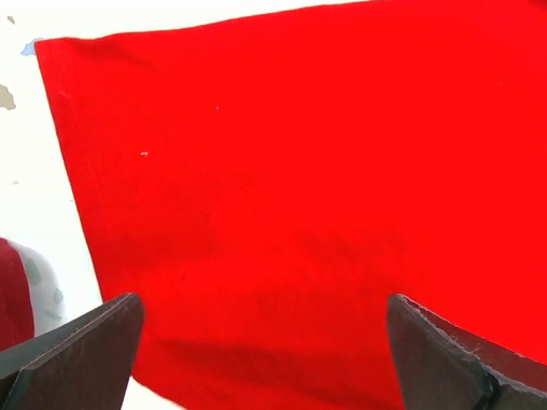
**Question:** How far must I translate sideways so my jaws align with the red cloth at [282, 170] (centimetres)?
**Answer:** 0.7 centimeters to the right.

**Question:** How far must you still advance to be level with the red cloth at [282, 170] (centimetres)?
**Answer:** 14.0 centimeters.

